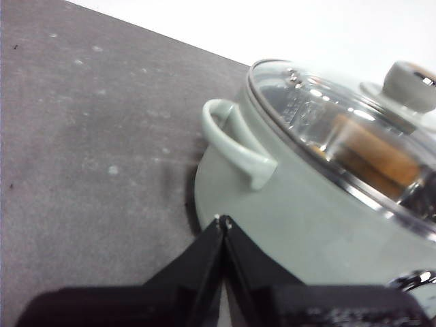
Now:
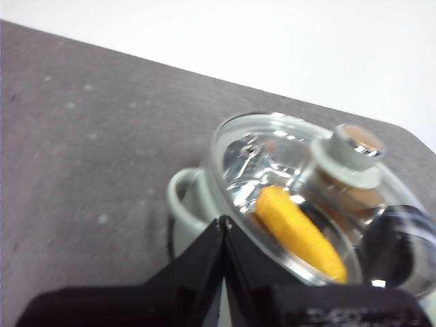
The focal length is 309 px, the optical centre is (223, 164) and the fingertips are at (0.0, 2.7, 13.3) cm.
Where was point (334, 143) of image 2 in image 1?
[394, 77]
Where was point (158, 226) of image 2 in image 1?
[175, 184]
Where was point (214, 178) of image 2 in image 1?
[254, 106]
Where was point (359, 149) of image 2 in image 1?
[426, 80]
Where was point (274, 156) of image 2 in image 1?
[307, 116]
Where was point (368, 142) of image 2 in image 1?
[431, 76]
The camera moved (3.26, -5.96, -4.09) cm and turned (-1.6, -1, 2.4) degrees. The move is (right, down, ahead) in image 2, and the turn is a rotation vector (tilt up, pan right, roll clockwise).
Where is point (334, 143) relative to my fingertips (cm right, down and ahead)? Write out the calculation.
Match in image 1: (394, 77)
Lens distortion: small
With the camera's turn undone = (394, 77) rotated by (1.6, 1, -2.4) degrees = (399, 59)
Shift in y = 59 − 143 = -84 px
Pixels from centre = 59 − 164 = -105 px
Depth = (focal length × move down − pixels from centre × move ahead) ÷ shift = (309 × (-5.96) − (-105) × (-4.09)) ÷ (-84) = (-1841.64 − 429.45) ÷ (-84) = -2271.09 ÷ (-84) = 27.0 cm
Right of the camera = (x − centre x) × depth ÷ focal length = (334 − 223) × 27.0 ÷ 309 = 9.7 cm
Down from the camera = (y − centre y) × depth ÷ focal length = (143 − 164) × 27.0 ÷ 309 = -1.8 cm
Offset = (right, down, depth) − fingertips = (9.7, -1.8, 27.0) − (0.0, 2.7, 13.3) = (9.7, -4.5, 13.7) cm
Would the fingertips close on that exact spot? no
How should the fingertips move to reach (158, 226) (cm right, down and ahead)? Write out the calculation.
Match in image 1: (175, 184)
Lens distortion: small
With the camera's turn undone = (175, 184) rotated by (1.6, 1, -2.4) degrees = (181, 177)
Shift in y = 177 − 226 = -49 px
Pixels from centre = 177 − 164 = 13 px
Depth = (focal length × move down − pixels from centre × move ahead) ÷ shift = (309 × (-5.96) − 13 × (-4.09)) ÷ (-49) = (-1841.64 − (-53.17)) ÷ (-49) = -1788.47 ÷ (-49) = 36.5 cm
Right of the camera = (x − centre x) × depth ÷ focal length = (158 − 223) × 36.5 ÷ 309 = -7.7 cm
Down from the camera = (y − centre y) × depth ÷ focal length = (226 − 164) × 36.5 ÷ 309 = 7.3 cm
Offset = (right, down, depth) − fingertips = (-7.7, 7.3, 36.5) − (0.0, 2.7, 13.3) = (-7.7, 4.6, 23.2) cm
Would the fingertips close on that exact spot? no
